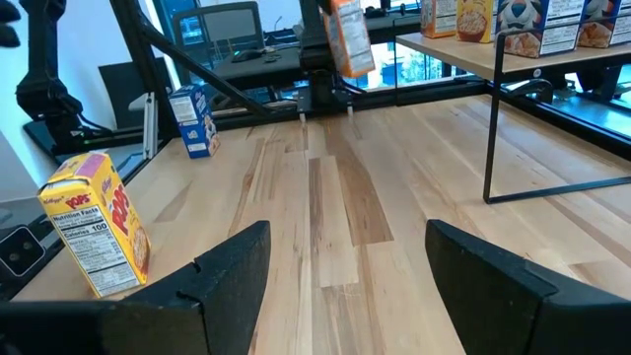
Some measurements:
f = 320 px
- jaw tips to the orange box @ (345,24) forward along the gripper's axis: 0.417 m
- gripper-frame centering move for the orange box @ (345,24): right 0.022 m, then up 0.102 m
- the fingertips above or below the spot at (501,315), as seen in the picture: above
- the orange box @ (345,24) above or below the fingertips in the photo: above
